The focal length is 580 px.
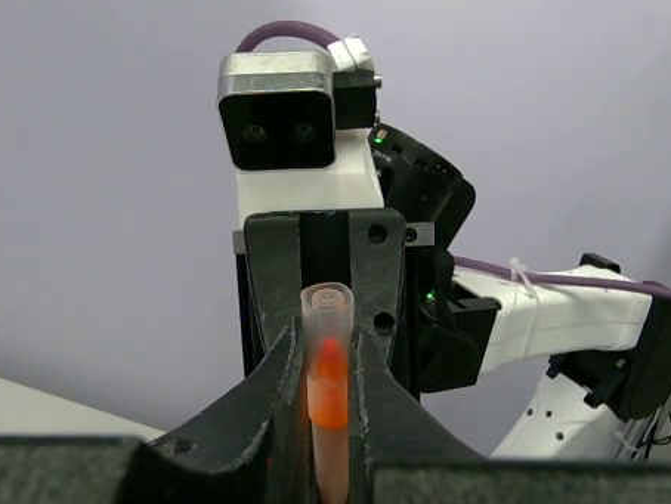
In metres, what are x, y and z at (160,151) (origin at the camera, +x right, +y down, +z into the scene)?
(-0.227, -0.130, 0.764)

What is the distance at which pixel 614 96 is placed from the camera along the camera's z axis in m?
0.672

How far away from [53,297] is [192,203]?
10.11 inches

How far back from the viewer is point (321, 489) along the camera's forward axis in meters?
0.154

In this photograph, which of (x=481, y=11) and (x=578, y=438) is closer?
(x=578, y=438)

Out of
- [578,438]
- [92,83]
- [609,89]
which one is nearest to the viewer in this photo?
[578,438]

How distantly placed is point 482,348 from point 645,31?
51.0 centimetres

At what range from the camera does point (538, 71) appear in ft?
2.225

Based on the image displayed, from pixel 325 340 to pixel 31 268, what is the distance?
0.812 m

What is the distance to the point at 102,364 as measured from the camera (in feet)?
2.780

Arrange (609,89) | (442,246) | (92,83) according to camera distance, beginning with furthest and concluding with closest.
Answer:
(92,83), (609,89), (442,246)

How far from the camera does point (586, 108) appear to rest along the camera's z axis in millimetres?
679

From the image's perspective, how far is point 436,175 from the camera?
0.969ft

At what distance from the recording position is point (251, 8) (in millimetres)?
707

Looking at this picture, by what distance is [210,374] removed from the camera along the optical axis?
2.714 feet

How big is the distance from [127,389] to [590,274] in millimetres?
668

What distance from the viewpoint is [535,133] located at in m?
0.694

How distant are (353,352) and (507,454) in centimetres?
43.3

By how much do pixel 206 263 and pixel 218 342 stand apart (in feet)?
0.372

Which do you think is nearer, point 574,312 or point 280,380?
point 280,380

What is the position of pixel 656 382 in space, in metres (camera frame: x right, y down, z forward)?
(0.269, 0.109, 0.467)

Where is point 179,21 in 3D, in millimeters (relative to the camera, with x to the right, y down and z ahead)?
(-190, -282, 723)

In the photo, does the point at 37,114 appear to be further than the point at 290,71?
Yes
